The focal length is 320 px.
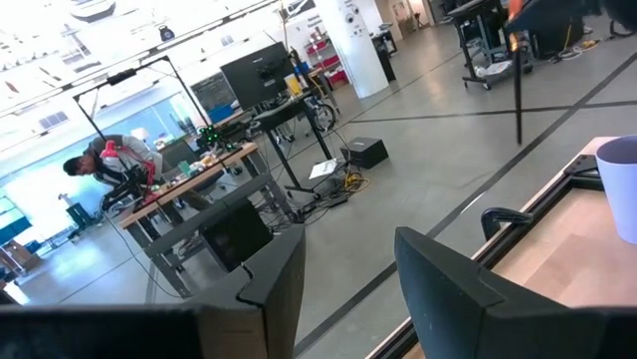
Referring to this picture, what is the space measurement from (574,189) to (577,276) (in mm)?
205

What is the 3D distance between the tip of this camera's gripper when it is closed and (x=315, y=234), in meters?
2.577

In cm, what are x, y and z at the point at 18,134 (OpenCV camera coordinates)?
(-416.9, -66.4, 439.2)

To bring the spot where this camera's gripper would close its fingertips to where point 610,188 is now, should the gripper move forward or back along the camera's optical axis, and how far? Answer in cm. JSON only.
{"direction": "forward", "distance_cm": 30.2}

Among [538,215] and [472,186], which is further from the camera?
[472,186]

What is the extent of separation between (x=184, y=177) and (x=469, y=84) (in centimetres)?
363.2

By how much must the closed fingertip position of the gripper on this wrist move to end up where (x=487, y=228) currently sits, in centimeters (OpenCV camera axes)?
(28.7, 6.4, 46.5)

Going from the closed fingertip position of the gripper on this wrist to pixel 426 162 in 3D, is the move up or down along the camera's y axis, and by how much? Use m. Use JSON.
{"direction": "up", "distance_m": 0.202}

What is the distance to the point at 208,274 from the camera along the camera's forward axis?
2831 mm

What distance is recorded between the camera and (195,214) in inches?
101.56

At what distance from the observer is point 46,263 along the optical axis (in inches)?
201.06

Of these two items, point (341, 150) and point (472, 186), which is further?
point (341, 150)

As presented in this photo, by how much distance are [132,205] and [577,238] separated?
2841mm

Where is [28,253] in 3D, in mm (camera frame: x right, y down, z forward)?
(-4370, 1062, 4758)

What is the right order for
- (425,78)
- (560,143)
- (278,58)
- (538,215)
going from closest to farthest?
(538,215), (560,143), (278,58), (425,78)

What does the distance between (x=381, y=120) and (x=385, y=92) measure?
1.370m

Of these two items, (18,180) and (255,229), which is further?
(18,180)

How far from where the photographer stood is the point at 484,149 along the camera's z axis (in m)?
2.614

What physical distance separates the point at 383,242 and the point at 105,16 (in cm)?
385.8

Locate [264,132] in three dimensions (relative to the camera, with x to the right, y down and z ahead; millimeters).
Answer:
(-548, -483, 3100)

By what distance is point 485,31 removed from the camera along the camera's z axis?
385.8cm

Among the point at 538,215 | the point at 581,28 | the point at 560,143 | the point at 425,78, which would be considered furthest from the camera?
the point at 425,78

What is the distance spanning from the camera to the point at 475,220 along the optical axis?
192.4cm

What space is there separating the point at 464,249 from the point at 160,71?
3274 millimetres

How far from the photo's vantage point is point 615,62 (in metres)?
2.853

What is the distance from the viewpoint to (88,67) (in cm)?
431.9

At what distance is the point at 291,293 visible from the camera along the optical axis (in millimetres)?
82
